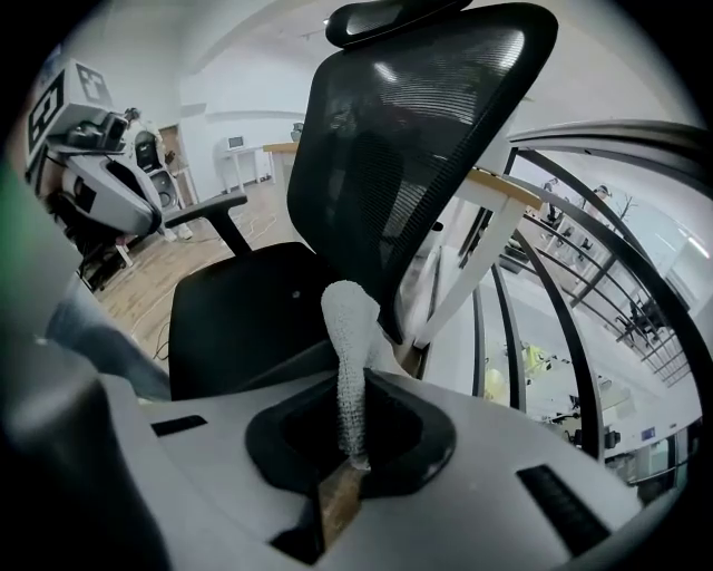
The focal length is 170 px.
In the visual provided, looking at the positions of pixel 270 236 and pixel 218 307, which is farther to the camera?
pixel 270 236

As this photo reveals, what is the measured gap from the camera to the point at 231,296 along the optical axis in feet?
1.206

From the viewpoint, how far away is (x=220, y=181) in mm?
2179

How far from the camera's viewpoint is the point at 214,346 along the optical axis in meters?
0.282

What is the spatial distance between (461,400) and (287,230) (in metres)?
0.764

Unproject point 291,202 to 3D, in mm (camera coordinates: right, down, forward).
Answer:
(-189, -241, 424)

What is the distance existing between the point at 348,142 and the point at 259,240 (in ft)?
4.774

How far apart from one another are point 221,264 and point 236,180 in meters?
3.483

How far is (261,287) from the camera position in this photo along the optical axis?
1.316 ft

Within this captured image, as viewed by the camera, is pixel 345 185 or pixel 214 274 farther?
pixel 214 274

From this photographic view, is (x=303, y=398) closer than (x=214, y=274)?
Yes

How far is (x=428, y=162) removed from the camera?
0.482 feet

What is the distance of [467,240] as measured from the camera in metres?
1.104

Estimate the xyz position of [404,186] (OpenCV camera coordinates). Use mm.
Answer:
(54, -119, 176)

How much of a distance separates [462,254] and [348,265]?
124.1cm

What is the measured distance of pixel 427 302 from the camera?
3.279 feet

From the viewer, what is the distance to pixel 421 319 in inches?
35.88
